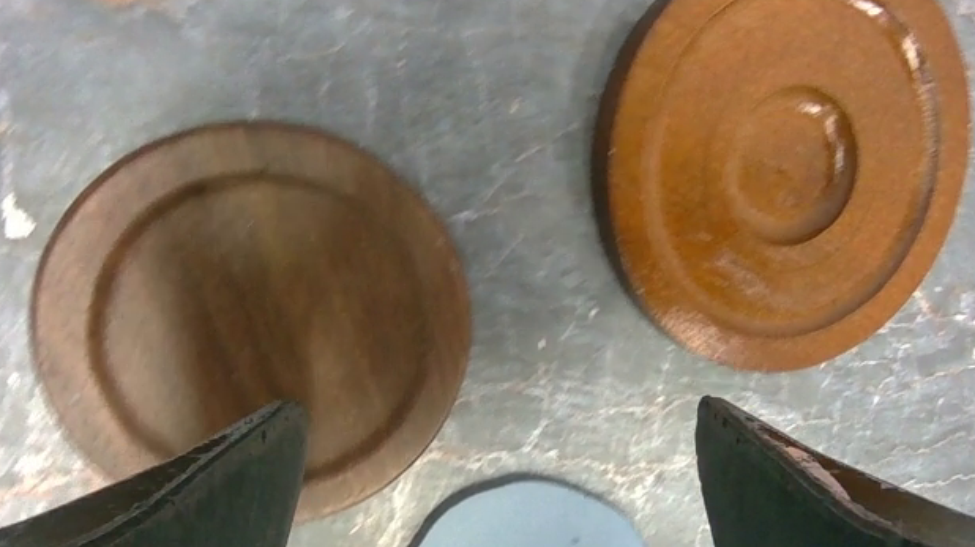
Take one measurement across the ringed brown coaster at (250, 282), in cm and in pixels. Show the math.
True size ≈ 9.1 cm
Edges: (42, 261), (464, 363)
Size in pixels = √((464 - 42)² + (363 - 261)²) = 434 px
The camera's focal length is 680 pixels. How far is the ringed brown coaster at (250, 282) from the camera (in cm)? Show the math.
Depth = focal length × true size / size in pixels = 680 × 9.1 / 434 = 14.3 cm
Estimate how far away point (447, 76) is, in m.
0.151
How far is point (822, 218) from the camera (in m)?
0.181
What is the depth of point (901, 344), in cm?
21.1
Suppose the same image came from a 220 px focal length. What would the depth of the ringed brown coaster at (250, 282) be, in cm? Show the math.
Depth = focal length × true size / size in pixels = 220 × 9.1 / 434 = 4.6 cm
